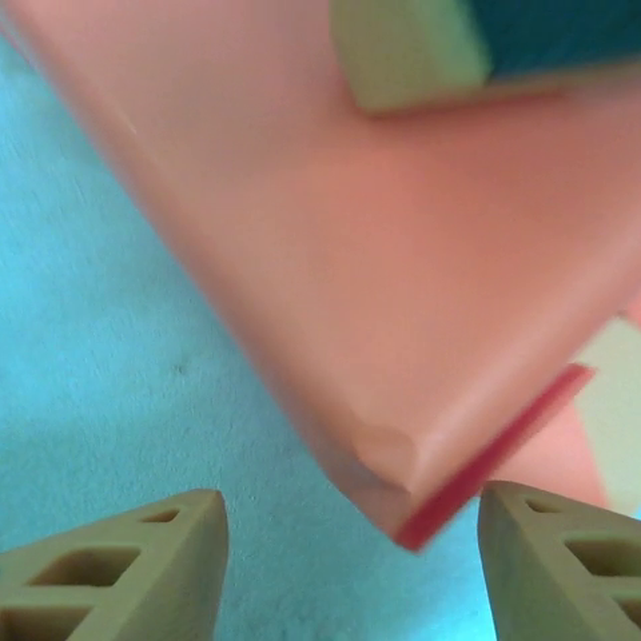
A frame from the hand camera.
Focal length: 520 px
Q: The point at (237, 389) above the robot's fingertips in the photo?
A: yes
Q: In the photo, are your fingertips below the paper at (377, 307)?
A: yes
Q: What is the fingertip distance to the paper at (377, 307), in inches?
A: 1.5
